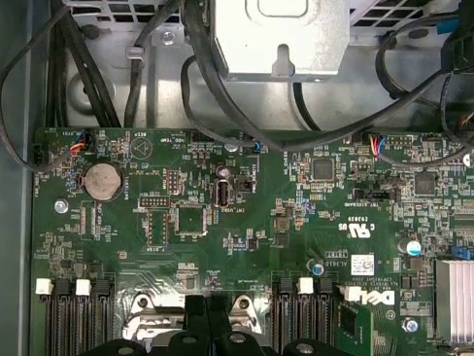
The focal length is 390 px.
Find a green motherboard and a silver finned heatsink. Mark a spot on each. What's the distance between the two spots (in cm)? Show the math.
Green motherboard: at (323, 241), depth ~ 21.5 cm
Silver finned heatsink: at (465, 282), depth ~ 20.4 cm
Difference across the image ~ 7.6 cm
Depth difference = 21.5 - 20.4 = 1.1 cm
Total distance = sqrt(difference across the image**2 + depth difference**2) = sqrt(7.6**2 + 1.1**2) = 7.7 cm
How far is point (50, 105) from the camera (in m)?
0.229
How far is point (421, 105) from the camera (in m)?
0.231
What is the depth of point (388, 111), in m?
0.203
